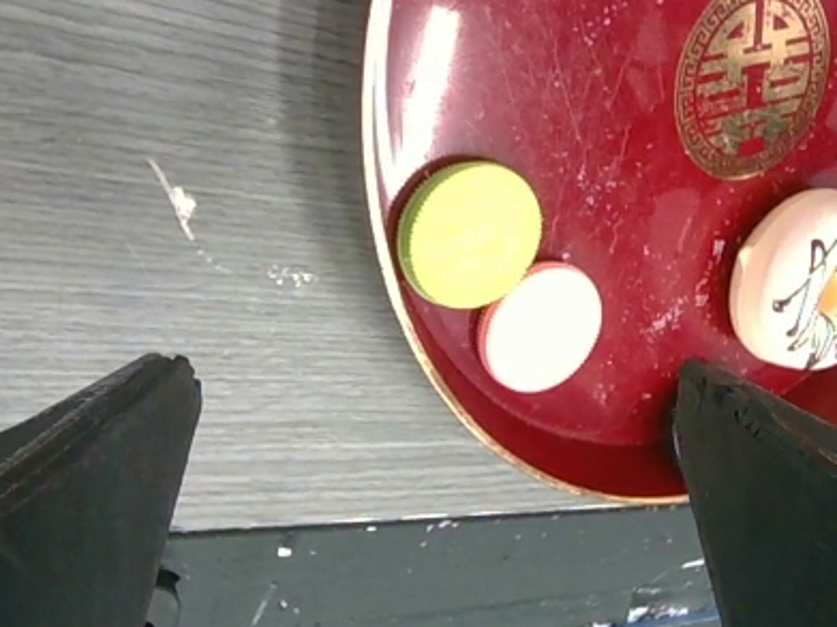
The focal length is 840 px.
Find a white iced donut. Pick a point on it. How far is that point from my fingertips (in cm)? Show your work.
Where the fingertips would meet: pixel (430, 381), depth ~ 14.9 cm
White iced donut: pixel (805, 307), depth ~ 29.1 cm
Forward = object depth - fingertip depth = 29.1 - 14.9 = 14.2 cm
Right of the fingertips ~ 12.7 cm
Down from the fingertips ~ -0.8 cm
Total distance = sqrt(forward**2 + right**2 + down**2) = sqrt(14.2**2 + 12.7**2 + (-0.8)**2) = 19.1 cm
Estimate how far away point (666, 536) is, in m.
0.36
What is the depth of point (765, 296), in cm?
29.1
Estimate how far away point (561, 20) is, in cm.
24.2
